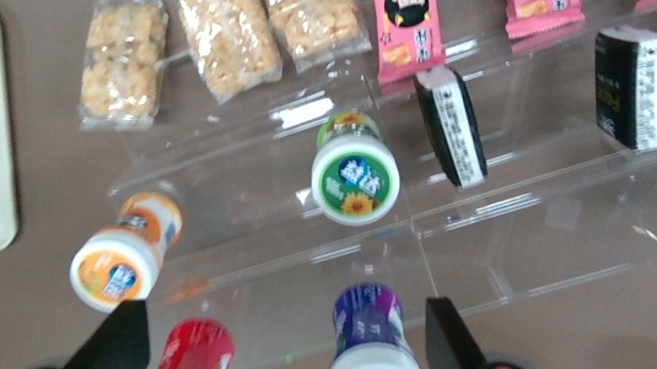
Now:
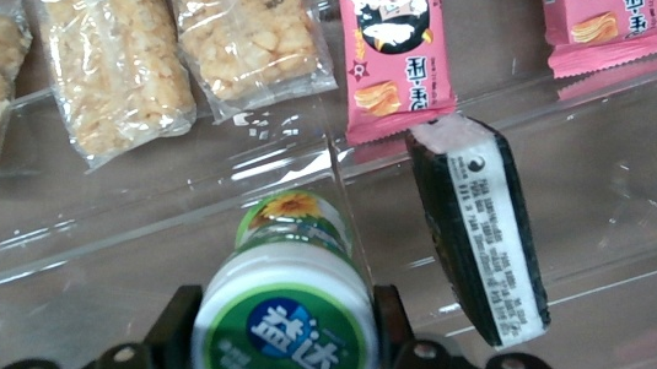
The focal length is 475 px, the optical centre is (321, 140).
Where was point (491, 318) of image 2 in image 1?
[456, 171]
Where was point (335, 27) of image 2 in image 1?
[368, 4]
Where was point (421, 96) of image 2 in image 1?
[424, 52]
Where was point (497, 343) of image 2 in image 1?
[459, 184]
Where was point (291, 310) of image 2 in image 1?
[359, 162]
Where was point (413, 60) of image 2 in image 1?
[418, 31]
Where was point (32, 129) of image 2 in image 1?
[169, 77]
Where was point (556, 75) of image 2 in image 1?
[510, 36]
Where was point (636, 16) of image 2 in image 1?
[558, 0]
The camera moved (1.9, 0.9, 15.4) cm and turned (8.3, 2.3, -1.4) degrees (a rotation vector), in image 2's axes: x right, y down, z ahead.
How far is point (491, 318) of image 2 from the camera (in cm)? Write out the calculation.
Match in image 1: (456, 171)
Lens distortion: small
With the camera's turn undone = (456, 171) rotated by (-8.3, -2.3, 1.4) degrees = (436, 244)
Parallax in y = 244 − 318 = -74 px
Pixels from centre = 244 − 140 = 104 px
Depth = (focal length × move down − pixels from centre × move ahead) / parallax = (475 × 0.9 − 104 × 15.4) / (-74) = (427.5 − 1601.6) / (-74) = -1174.1 / (-74) = 15.9 cm
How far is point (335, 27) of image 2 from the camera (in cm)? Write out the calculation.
Match in image 1: (368, 4)
Lens distortion: small
With the camera's turn undone = (368, 4) rotated by (-8.3, -2.3, 1.4) degrees = (350, 77)
Parallax in y = 77 − 27 = 50 px
Pixels from centre = 77 − 140 = -63 px
Depth = (focal length × move down − pixels from centre × move ahead) / parallax = (475 × 0.9 − (-63) × 15.4) / 50 = (427.5 − (-970.2)) / 50 = 1397.7 / 50 = 28.0 cm
